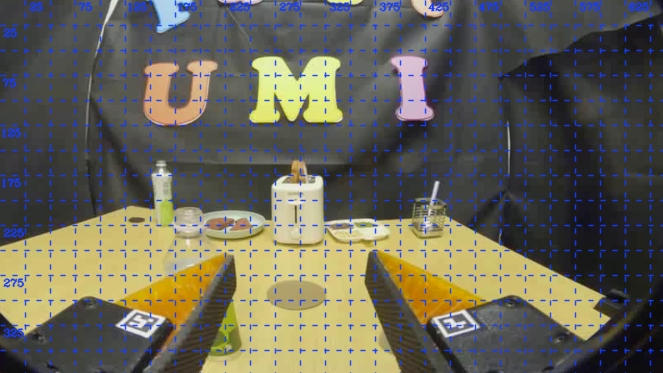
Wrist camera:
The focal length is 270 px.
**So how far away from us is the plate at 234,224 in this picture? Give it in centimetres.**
74.5 centimetres

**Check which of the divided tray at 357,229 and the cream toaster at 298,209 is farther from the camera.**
the divided tray

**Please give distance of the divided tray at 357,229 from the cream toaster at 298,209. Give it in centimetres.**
19.0 centimetres

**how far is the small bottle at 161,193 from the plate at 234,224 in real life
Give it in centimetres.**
23.4 centimetres

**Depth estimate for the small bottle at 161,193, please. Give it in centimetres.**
63.7 centimetres

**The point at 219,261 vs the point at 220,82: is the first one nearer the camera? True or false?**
true

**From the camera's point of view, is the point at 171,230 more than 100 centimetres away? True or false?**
false

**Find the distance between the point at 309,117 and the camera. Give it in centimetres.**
92.8 centimetres

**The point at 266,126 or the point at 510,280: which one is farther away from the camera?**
the point at 266,126

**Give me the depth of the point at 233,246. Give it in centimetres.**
60.1 centimetres

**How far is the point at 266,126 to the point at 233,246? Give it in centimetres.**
51.6 centimetres

